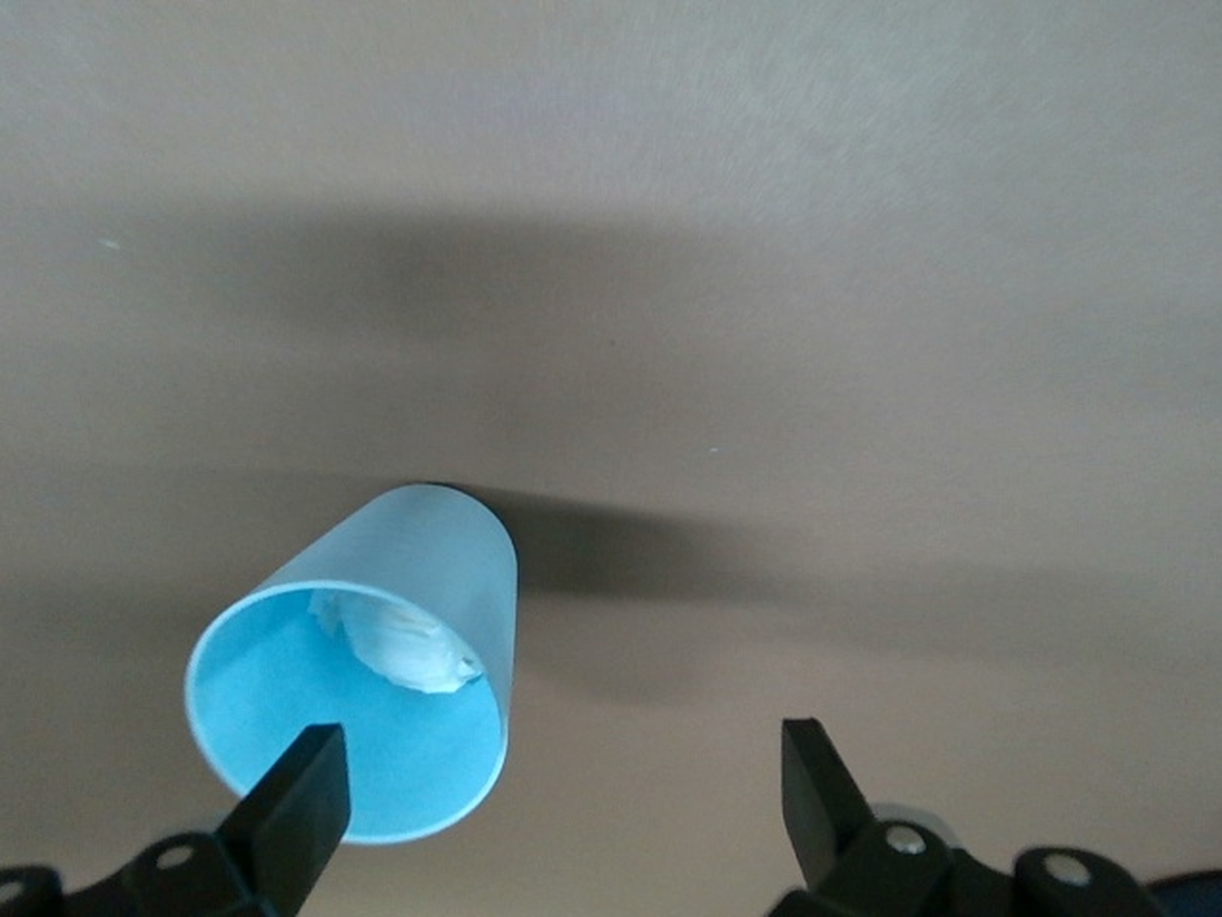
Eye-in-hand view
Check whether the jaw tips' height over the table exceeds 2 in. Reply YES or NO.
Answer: YES
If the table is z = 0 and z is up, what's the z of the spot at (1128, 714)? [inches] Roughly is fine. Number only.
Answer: 0
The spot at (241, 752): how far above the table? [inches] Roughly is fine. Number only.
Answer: 3
